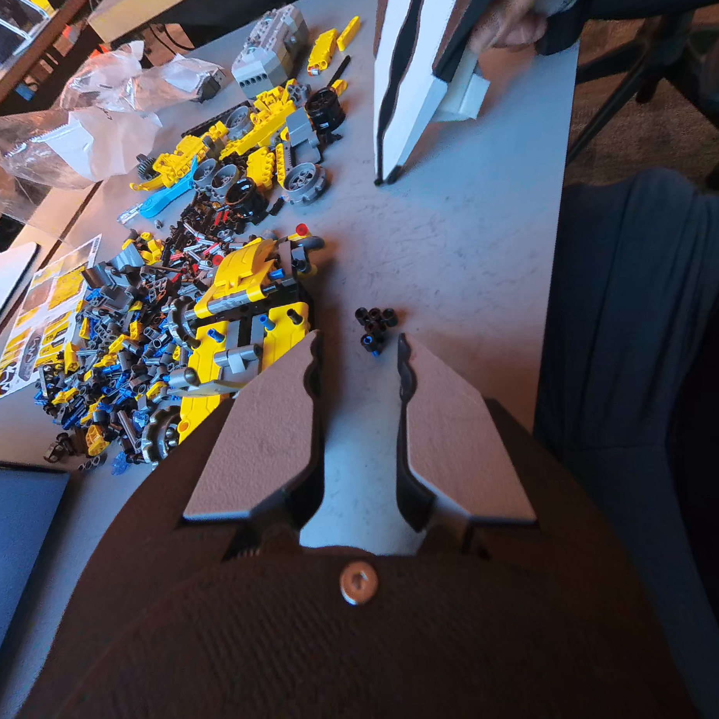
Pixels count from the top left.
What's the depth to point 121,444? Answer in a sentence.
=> Its depth is about 221 mm.
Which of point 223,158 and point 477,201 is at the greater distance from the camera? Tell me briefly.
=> Point 223,158, I'd say.
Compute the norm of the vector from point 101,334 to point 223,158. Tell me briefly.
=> ~212 mm
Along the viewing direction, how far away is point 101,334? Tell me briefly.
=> Approximately 287 mm.
